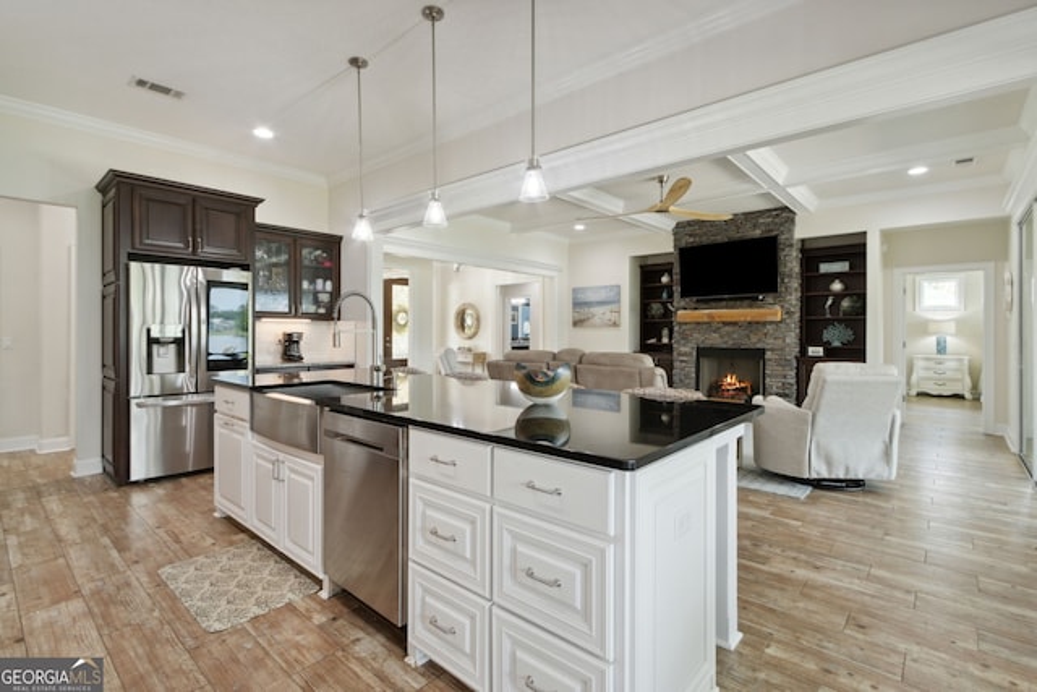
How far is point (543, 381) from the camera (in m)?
2.070
